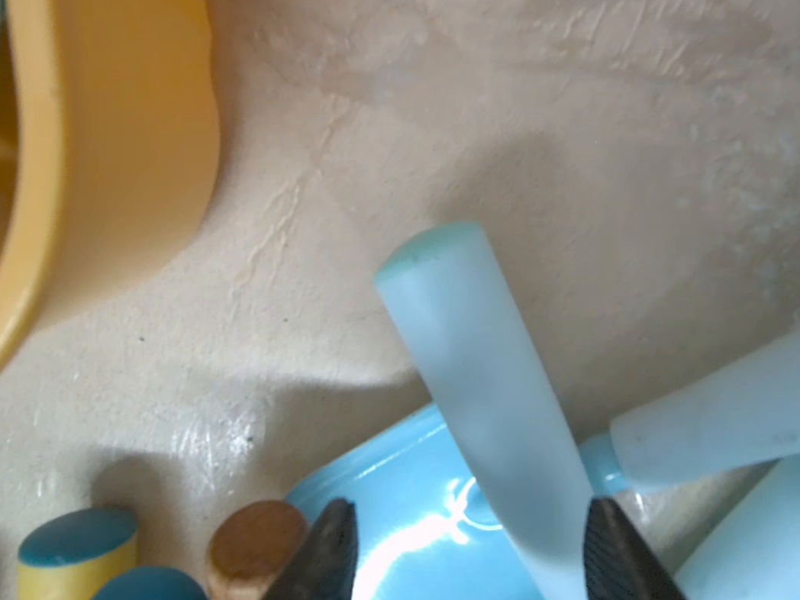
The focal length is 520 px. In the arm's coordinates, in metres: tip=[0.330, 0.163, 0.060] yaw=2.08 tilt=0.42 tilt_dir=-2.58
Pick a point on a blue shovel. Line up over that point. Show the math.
Blue shovel: pixel (482, 367)
Where the gripper would land: (474, 498)
Gap right in the picture ≈ 0.002 m
Gap up in the picture ≈ 0.028 m
Picture right, in the arm's axes = (cos(yaw), sin(yaw)) = (cos(2.08), sin(2.08)) = (-0.487, 0.873)
Picture up, in the arm's axes = (-sin(yaw), cos(yaw)) = (-0.873, -0.487)
Move = gap right × picture right + gap up × picture up = 0.002 × (-0.487, 0.873) + 0.028 × (-0.873, -0.487) = (-0.025, -0.012) m
Goal = tip + move = (0.330, 0.163) + (-0.025, -0.012) = (0.305, 0.151) m
Distance to move = √((-0.025)² + (-0.012)²) = 0.028 m
Lined up already (within 0.02 m)? 0.028 ≥ 0.02, so no
